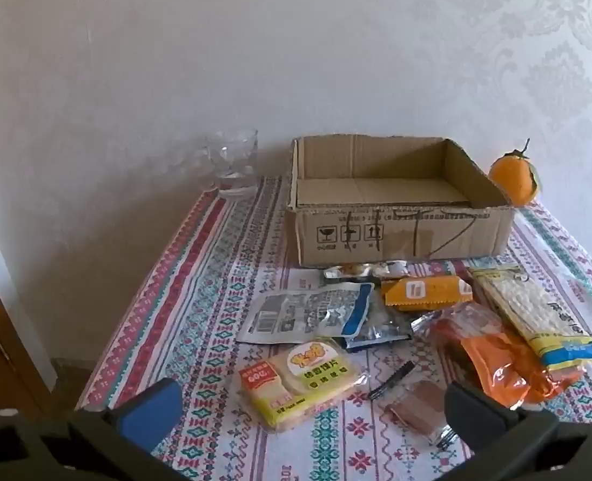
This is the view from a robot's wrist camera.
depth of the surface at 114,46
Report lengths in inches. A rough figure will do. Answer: 22 inches
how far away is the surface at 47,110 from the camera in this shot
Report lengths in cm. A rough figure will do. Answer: 62 centimetres
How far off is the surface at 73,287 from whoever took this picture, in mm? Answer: 812 millimetres
